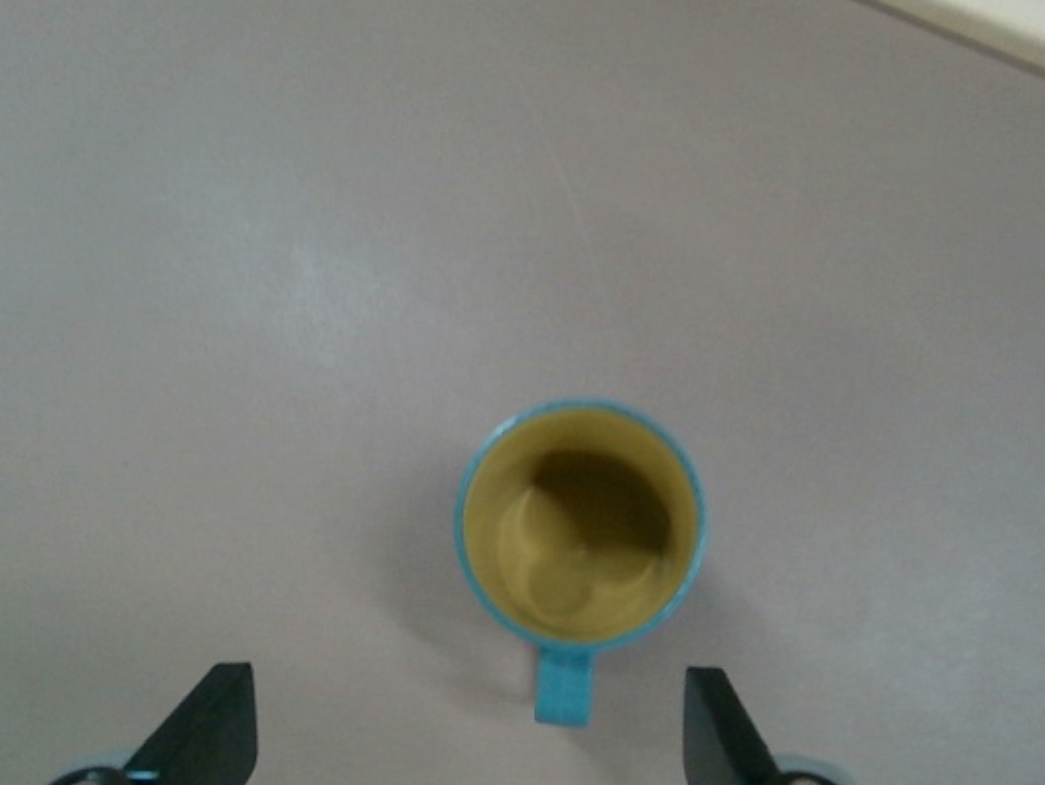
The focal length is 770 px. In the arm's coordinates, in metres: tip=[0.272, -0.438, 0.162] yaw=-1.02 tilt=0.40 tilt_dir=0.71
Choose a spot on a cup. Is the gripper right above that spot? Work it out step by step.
Cup: pixel (578, 545)
Spot straight below the gripper: (522, 689)
Error right in the picture ~ 0.026 m
Error up in the picture ~ 0.060 m
Picture right, in the arm's axes = (cos(yaw), sin(yaw)) = (cos(-1.02), sin(-1.02)) = (0.523, -0.852)
Picture up, in the arm's axes = (-sin(yaw), cos(yaw)) = (0.852, 0.523)
Move = error right * picture right + error up * picture up = 0.026 * (0.523, -0.852) + 0.060 * (0.852, 0.523) = (0.065, 0.009) m
New position = tip + move = (0.272, -0.438) + (0.065, 0.009) = (0.337, -0.429) m
Distance to move = sqrt(0.065**2 + 0.009**2) = 0.066 m
Lined up (within 0.02 m)? 0.066 >= 0.02, so no
